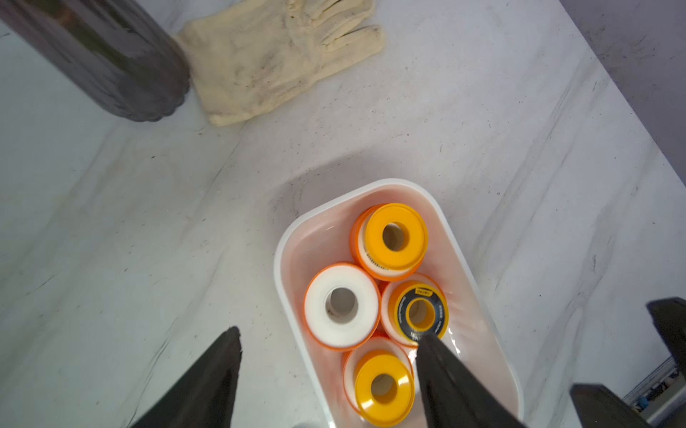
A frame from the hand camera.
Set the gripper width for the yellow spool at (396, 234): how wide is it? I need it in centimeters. 5.9
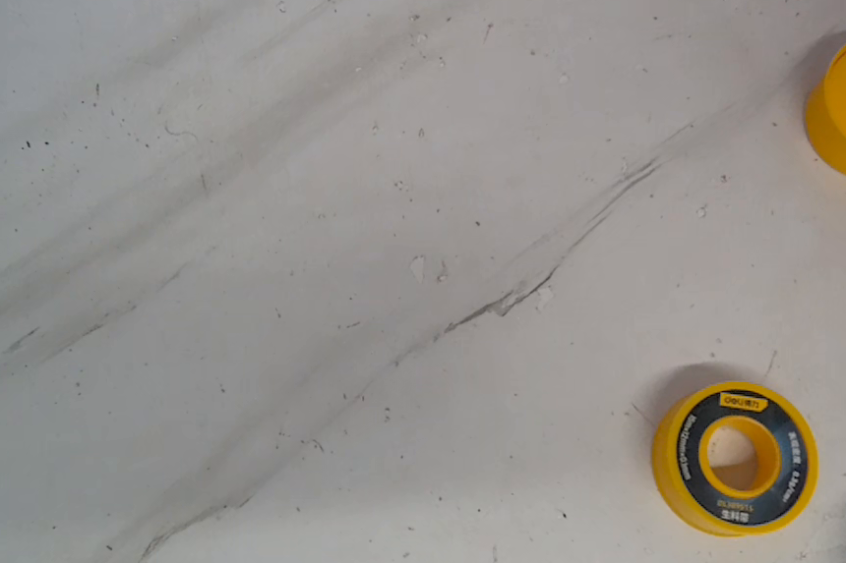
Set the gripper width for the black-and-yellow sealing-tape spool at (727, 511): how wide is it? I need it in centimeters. 5.9
